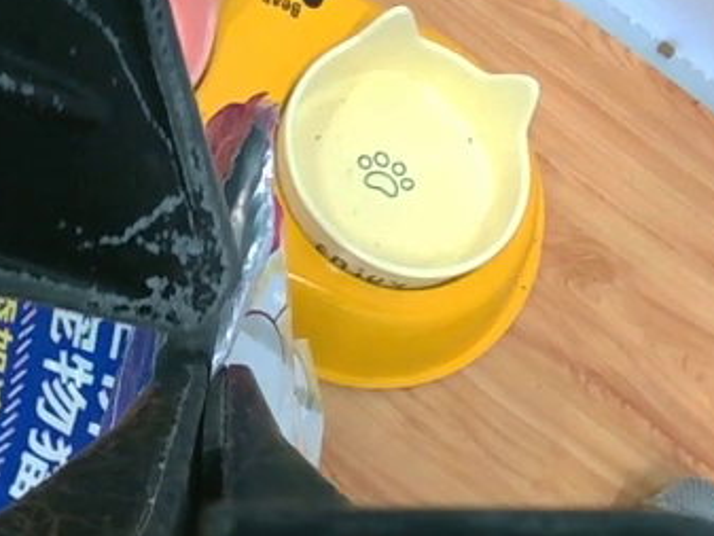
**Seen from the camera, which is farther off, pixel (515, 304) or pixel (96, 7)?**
Pixel (515, 304).

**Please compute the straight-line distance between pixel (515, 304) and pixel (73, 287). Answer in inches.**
It comes to 16.6 inches.

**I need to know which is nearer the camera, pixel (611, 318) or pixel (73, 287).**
Pixel (73, 287), by the look of it.

